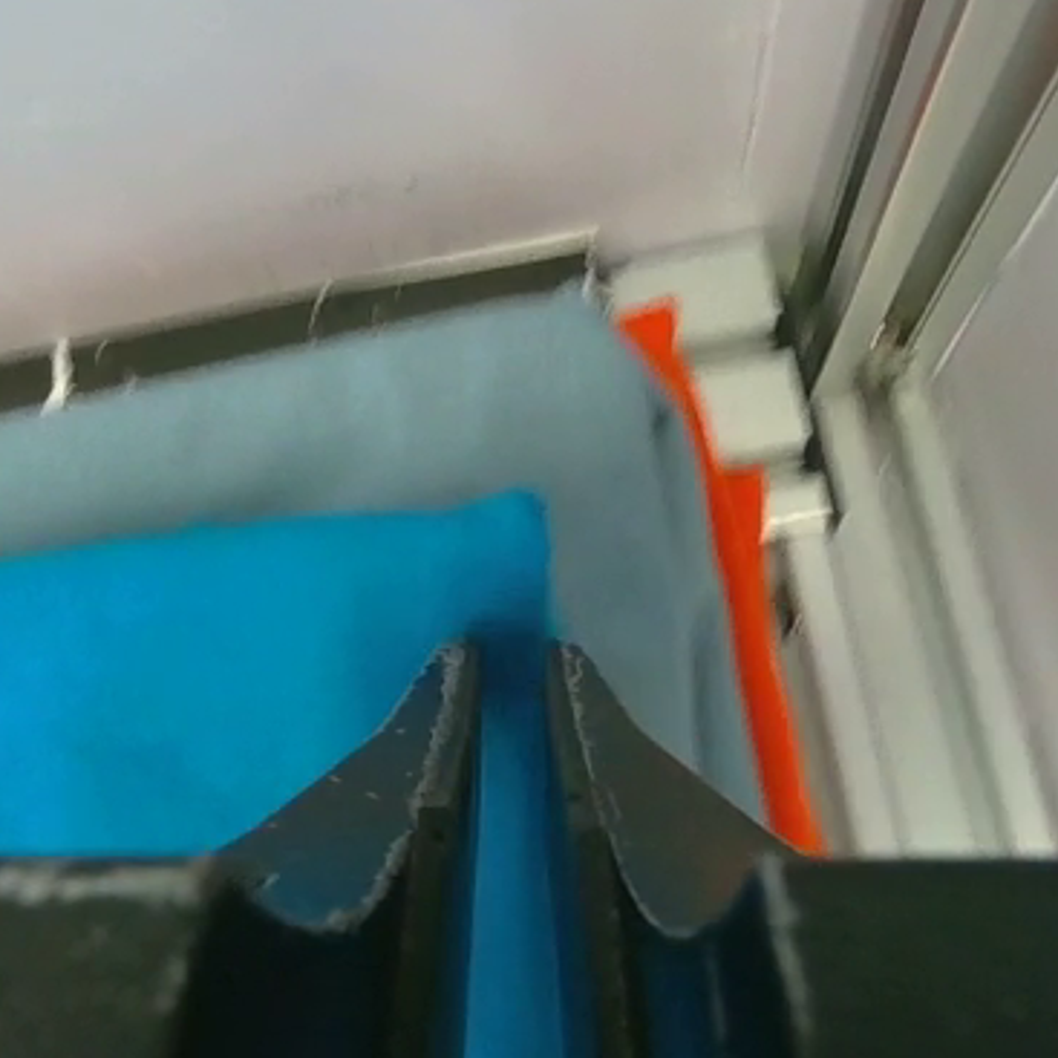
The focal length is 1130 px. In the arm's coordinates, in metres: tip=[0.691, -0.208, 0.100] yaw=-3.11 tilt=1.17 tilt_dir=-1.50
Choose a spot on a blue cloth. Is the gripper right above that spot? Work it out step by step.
Blue cloth: pixel (128, 696)
Spot straight below the gripper: (510, 672)
Error right in the image ≈ -0.056 m
Error up in the image ≈ -0.001 m
Image right, in the arm's axes = (cos(yaw), sin(yaw)) = (cos(-3.11), sin(-3.11)) = (-1.000, -0.032)
Image up, in the arm's axes = (-sin(yaw), cos(yaw)) = (0.032, -1.000)
Move = error right · image right + error up · image up = -0.056 · (-1.000, -0.032) + (-0.001) · (0.032, -1.000) = (0.056, 0.003) m
Goal = tip + move = (0.691, -0.208) + (0.056, 0.003) = (0.747, -0.205) m
Distance to move = √(0.056² + 0.003²) = 0.056 m
Lined up (within 0.02 m)? 0.056 ≥ 0.02, so no
